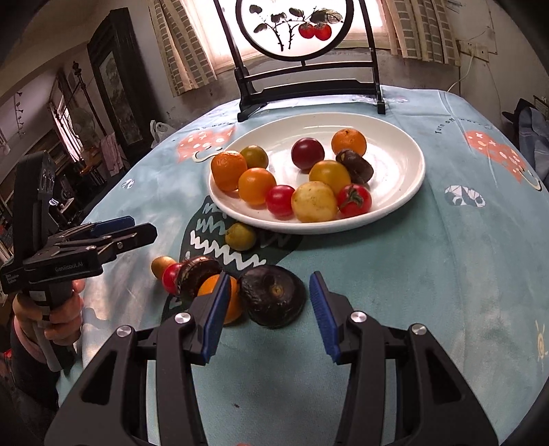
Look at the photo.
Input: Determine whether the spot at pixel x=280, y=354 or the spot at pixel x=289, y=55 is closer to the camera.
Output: The spot at pixel x=280, y=354
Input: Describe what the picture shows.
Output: A black gripper reaches over a table with a patterned blue-green cloth, where round fruits in red, orange, yellow and brown sit in an oval dish and on the cloth, while a hand holds another black device at the left.
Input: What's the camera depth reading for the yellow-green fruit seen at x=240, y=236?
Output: 7.1 inches
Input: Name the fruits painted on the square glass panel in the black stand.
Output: The panel is oval; it shows red fruits.
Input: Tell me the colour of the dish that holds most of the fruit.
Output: The dish is white.
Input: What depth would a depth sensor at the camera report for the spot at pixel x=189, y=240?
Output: 9.0 inches
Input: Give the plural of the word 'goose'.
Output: Geese
